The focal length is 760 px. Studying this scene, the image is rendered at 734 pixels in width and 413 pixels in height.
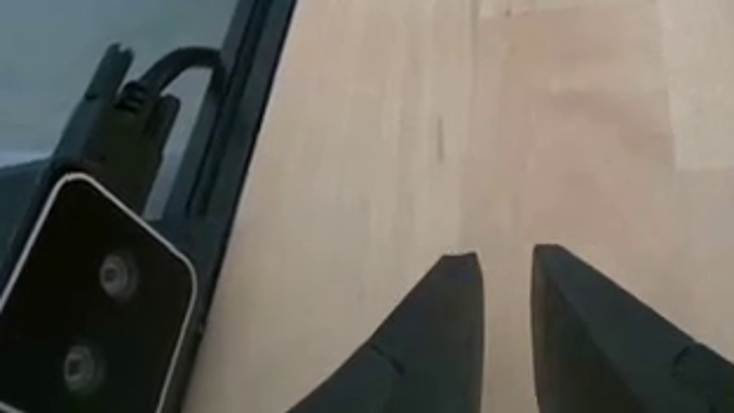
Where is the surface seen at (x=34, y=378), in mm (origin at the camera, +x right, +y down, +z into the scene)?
(-54, 28, 131)

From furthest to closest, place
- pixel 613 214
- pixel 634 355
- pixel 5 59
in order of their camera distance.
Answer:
pixel 5 59
pixel 613 214
pixel 634 355

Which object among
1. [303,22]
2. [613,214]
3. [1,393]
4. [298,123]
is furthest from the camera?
[303,22]

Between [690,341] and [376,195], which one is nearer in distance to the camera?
[690,341]

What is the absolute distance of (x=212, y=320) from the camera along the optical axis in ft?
0.588

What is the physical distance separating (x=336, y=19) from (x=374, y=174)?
0.060 meters

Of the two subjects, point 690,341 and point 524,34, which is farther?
point 524,34

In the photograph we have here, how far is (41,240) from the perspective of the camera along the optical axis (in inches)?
5.28

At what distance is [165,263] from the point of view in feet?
0.527

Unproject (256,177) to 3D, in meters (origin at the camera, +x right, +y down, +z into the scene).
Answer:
(-0.028, -0.008, 0.198)

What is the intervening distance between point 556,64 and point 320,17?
0.076m

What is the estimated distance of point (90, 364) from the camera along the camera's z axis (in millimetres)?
141

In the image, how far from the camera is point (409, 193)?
0.589 feet

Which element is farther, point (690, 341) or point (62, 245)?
point (62, 245)

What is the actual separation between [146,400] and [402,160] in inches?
3.03

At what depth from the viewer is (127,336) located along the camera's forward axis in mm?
150

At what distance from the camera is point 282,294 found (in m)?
0.176

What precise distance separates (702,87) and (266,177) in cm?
10.9

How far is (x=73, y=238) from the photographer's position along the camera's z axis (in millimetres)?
140

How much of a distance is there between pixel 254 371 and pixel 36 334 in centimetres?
4.9

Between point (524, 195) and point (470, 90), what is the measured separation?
0.118ft

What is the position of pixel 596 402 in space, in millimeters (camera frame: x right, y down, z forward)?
(23, 19, 76)

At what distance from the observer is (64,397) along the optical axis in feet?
0.445
